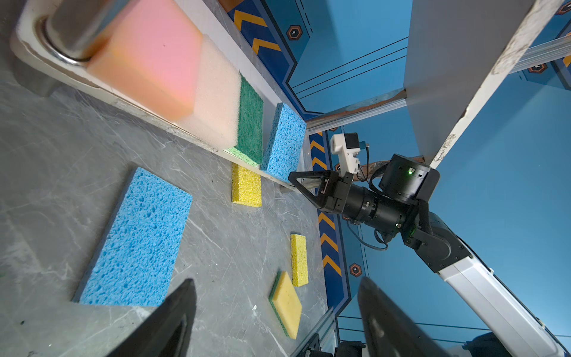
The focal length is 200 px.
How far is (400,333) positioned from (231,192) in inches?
12.76

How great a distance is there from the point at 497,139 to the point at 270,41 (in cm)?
80.6

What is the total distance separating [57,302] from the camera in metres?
0.16

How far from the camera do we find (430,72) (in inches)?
11.21

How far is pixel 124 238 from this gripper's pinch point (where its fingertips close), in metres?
0.18

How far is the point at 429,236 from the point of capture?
29.8 cm

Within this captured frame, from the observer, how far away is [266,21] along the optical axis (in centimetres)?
53.1

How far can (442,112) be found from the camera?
0.27 meters

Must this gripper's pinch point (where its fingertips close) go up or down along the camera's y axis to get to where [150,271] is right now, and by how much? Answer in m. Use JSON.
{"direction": "down", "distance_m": 0.042}

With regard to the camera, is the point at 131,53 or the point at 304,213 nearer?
the point at 131,53

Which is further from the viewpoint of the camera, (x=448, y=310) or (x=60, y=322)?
(x=448, y=310)

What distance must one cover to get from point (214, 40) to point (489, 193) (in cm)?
89.4

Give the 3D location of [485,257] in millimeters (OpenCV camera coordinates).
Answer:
(646, 240, 621)

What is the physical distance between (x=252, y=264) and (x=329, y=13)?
60.0cm

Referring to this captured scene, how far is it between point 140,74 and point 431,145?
1.366 feet

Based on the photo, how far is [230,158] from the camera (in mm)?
289

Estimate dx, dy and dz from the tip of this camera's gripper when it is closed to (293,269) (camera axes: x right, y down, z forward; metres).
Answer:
(0.042, 0.178, 0.428)

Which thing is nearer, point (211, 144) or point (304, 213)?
point (211, 144)

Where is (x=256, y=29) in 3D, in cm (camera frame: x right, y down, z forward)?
(-5.8, -37.2, 54.6)

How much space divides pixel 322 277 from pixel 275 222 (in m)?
0.38

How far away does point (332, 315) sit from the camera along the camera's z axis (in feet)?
2.45

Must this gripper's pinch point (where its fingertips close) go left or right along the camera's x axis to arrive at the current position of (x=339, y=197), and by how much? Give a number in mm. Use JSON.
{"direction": "right", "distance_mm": 99}

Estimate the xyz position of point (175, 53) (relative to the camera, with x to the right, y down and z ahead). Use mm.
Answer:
(-94, -104, 184)

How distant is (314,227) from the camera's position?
752 mm

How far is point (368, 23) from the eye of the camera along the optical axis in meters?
0.56

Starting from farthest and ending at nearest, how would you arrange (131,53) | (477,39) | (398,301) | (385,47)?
(398,301)
(385,47)
(477,39)
(131,53)

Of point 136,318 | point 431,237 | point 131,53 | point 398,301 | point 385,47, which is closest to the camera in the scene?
point 131,53
